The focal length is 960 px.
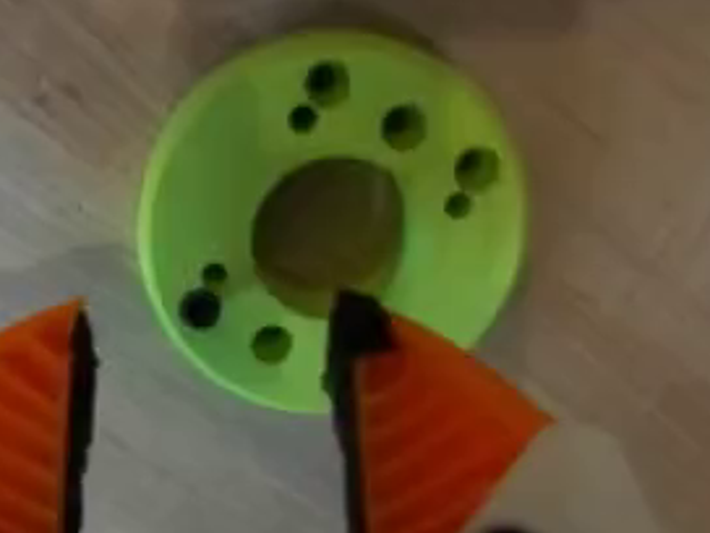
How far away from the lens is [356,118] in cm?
21.4

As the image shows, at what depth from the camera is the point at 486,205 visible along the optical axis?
0.740ft

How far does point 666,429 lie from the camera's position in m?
0.272

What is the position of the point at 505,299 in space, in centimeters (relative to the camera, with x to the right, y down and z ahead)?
(3.4, 0.8, 23.2)

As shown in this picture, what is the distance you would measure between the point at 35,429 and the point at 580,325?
0.151 m

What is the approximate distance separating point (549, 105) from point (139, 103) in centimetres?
9.8

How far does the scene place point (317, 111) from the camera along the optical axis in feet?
0.696

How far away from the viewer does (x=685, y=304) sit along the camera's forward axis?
263mm

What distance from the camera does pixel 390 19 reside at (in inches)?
9.09

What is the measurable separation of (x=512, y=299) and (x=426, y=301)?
34mm

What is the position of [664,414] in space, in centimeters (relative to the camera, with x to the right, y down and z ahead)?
(8.1, 4.0, 27.0)

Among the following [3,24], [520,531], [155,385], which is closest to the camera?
[520,531]

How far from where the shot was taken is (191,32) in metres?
0.222

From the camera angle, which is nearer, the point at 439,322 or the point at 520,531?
the point at 520,531

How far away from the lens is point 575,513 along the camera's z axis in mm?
151

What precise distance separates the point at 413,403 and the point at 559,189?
0.096 m

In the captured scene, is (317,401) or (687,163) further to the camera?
(687,163)

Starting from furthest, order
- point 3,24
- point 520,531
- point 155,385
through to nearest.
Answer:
1. point 155,385
2. point 3,24
3. point 520,531

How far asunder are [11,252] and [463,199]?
0.109 metres

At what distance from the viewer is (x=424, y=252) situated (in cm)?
22.7

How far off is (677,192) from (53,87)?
155 mm

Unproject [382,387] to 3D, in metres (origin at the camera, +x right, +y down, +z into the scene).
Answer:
(0.005, 0.022, 0.175)

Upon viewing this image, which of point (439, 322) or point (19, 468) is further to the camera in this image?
point (439, 322)
